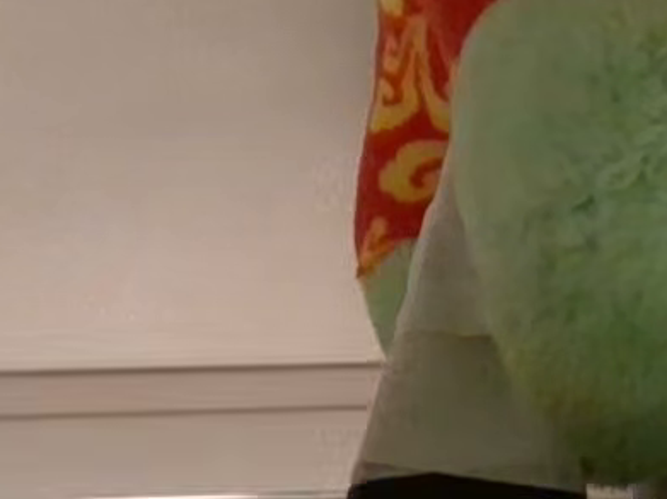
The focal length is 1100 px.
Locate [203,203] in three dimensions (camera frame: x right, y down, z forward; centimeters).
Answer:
(-2.7, -1.1, 24.9)

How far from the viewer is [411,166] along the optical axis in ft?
0.408

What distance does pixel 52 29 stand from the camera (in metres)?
0.253

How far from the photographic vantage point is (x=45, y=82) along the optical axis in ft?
0.827

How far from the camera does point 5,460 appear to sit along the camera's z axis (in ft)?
0.814

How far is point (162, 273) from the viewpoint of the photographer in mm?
248

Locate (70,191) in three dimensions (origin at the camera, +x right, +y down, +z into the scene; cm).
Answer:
(-5.6, -1.3, 25.0)

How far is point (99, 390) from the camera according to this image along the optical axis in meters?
0.247

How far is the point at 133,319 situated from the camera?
0.810 ft

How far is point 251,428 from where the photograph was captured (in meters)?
0.247

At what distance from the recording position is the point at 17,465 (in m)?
0.248
